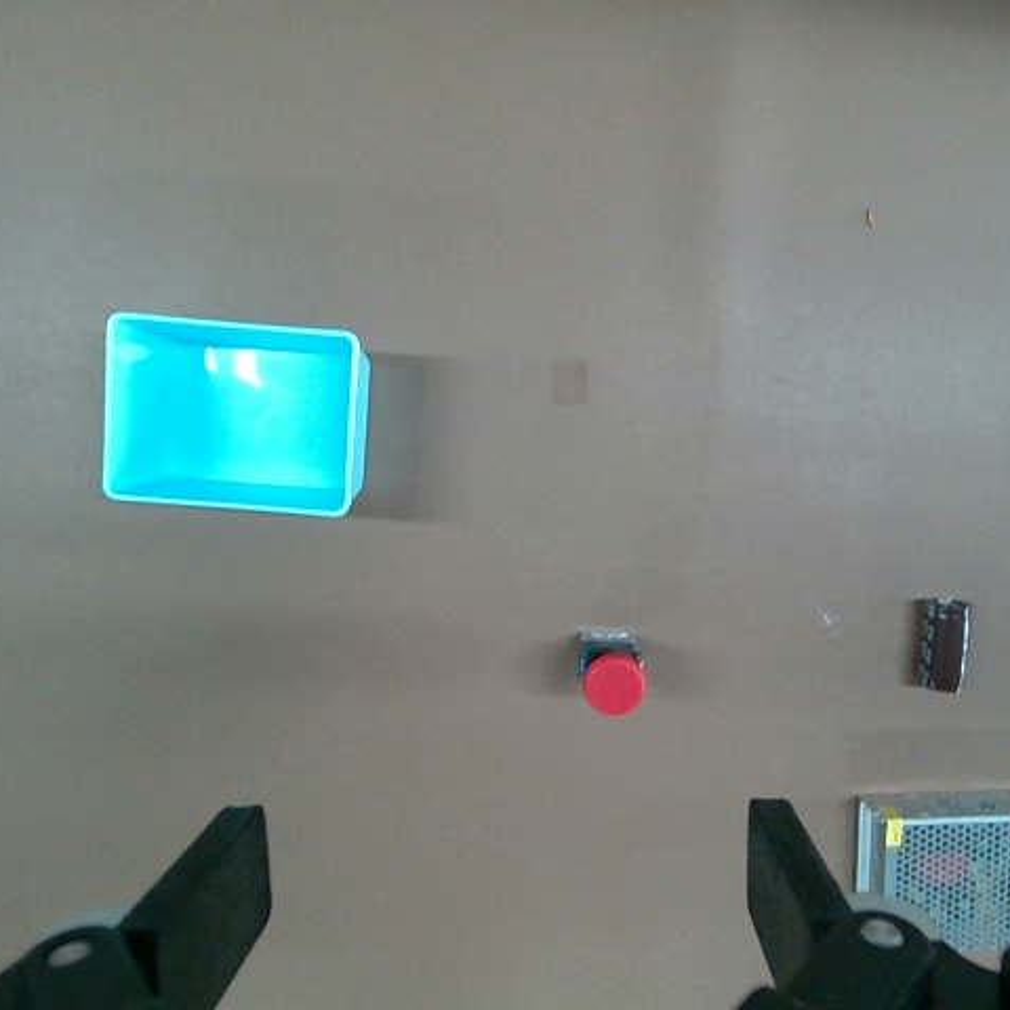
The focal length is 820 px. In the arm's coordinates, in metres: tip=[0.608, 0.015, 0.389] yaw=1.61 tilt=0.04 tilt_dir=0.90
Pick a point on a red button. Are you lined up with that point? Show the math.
Red button: at (615, 678)
Spot straight below the gripper: (531, 538)
Error right in the image ≈ 0.050 m
Error up in the image ≈ -0.077 m
Image right, in the arm's axes = (cos(yaw), sin(yaw)) = (cos(1.61), sin(1.61)) = (-0.039, 0.999)
Image up, in the arm's axes = (-sin(yaw), cos(yaw)) = (-0.999, -0.039)
Move = error right × image right + error up × image up = 0.050 × (-0.039, 0.999) + (-0.077) × (-0.999, -0.039) = (0.075, 0.053) m
Target = tip + move = (0.608, 0.015) + (0.075, 0.053) = (0.683, 0.068) m
Distance to move = √(0.075² + 0.053²) = 0.092 m
Lined up (within 0.02 m)? 0.092 ≥ 0.02, so no
